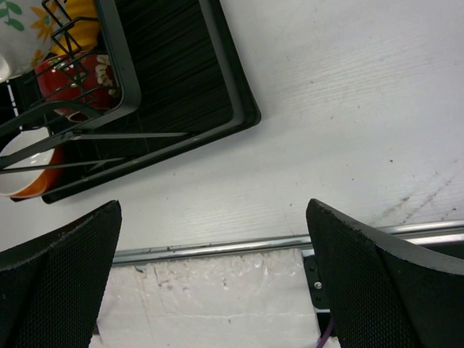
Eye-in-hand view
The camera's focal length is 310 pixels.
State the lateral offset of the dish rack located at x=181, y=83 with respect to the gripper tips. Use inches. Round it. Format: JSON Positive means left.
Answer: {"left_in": 2}
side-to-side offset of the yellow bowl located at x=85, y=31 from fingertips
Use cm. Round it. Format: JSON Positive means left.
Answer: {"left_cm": 18}
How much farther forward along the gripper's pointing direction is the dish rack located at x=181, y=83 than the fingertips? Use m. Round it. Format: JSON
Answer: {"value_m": 0.29}
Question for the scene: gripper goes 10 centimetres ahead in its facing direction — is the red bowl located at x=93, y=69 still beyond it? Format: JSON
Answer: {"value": true}
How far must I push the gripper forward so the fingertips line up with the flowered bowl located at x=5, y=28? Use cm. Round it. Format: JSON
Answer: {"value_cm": 11}
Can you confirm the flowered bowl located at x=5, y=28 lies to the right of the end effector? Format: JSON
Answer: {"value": false}
